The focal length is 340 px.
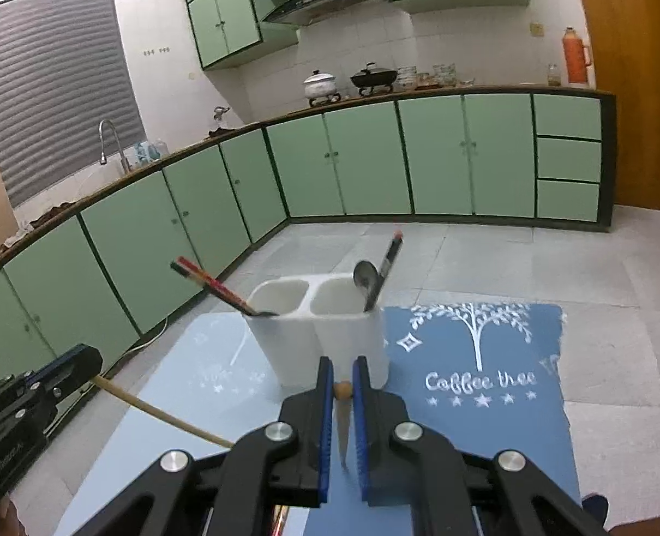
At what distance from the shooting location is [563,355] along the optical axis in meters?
0.880

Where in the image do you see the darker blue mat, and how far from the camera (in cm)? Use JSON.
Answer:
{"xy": [477, 420], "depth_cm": 30.1}

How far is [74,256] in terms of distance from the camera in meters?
1.154

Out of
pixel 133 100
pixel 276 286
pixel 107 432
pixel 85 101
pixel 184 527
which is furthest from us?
pixel 133 100

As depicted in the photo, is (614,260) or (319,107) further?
(319,107)

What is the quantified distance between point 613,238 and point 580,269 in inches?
18.50

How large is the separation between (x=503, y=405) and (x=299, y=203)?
216.9 cm

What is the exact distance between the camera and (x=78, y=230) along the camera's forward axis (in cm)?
116.1

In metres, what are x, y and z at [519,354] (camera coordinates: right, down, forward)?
(0.233, 0.105, 0.357)

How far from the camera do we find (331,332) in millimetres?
332

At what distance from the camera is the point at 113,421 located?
1067mm

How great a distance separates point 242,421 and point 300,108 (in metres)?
2.595

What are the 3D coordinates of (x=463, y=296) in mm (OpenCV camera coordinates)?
(542, 114, 1285)

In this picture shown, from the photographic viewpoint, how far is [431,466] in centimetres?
5.8

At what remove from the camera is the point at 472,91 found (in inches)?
55.68

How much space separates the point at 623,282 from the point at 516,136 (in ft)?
2.923

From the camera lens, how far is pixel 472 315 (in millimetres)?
440

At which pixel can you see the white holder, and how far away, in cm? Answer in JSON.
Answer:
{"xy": [319, 333], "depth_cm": 34.1}

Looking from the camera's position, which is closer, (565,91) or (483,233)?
(565,91)
